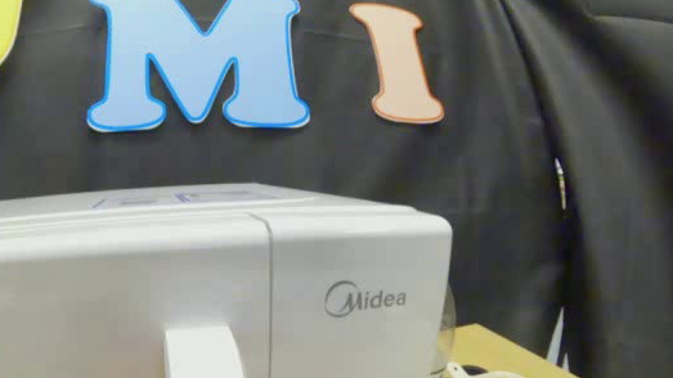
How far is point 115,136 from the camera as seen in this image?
0.536 metres

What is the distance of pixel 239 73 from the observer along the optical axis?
0.654m

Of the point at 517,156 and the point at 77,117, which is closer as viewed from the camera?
the point at 77,117

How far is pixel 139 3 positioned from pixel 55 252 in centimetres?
65.5

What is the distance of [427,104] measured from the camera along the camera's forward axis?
845mm

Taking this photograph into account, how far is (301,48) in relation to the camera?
0.721m

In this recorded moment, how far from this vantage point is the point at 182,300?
0.376 ft

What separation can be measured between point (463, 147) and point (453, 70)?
20.9cm

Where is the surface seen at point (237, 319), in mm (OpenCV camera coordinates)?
(-31, 47, 122)

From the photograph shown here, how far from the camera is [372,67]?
2.597 feet

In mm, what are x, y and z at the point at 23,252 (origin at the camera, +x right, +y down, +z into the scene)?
(-92, 18, 95)

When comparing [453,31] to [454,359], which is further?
[453,31]

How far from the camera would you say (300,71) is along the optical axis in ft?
2.334

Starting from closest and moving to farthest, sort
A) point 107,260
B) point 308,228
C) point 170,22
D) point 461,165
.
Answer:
point 107,260 → point 308,228 → point 170,22 → point 461,165

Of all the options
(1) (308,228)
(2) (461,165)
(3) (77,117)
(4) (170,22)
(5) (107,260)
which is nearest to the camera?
(5) (107,260)

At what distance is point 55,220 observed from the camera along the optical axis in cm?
12.4

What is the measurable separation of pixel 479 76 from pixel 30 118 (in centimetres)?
91.3

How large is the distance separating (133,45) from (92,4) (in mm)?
122

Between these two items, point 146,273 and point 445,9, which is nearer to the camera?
point 146,273

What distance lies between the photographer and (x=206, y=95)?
2.028 ft

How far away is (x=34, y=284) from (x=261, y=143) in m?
0.573

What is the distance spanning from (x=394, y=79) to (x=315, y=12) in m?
0.210

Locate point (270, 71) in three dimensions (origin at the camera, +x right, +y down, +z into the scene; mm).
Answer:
(-98, -233, 682)
